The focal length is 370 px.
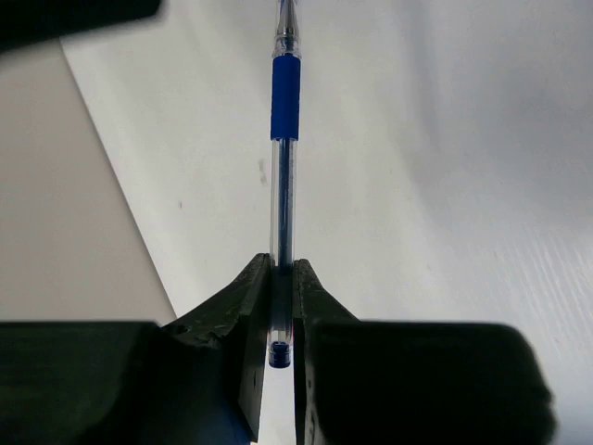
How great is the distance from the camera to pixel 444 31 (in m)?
0.23

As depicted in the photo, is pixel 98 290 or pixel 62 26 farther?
pixel 98 290

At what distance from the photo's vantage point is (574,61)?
0.626 ft

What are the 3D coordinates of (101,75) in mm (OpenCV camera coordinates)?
(-283, -218, 523)

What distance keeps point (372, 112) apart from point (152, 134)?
322mm

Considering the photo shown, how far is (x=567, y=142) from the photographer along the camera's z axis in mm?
202

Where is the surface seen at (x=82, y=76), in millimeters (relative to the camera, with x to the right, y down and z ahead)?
(-332, -232, 560)

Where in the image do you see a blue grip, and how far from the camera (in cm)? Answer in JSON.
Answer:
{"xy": [283, 111], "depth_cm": 12.8}

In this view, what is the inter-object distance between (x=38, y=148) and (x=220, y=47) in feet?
1.15

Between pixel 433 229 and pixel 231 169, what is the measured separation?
223 mm

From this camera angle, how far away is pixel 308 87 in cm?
30.3

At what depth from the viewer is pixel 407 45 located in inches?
9.56

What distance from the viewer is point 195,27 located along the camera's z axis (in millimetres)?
370

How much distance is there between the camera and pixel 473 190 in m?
0.24

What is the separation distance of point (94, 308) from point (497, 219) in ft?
1.68

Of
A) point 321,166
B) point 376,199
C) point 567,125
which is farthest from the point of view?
point 321,166

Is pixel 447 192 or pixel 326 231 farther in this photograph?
pixel 326 231

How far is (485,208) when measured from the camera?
23.9cm
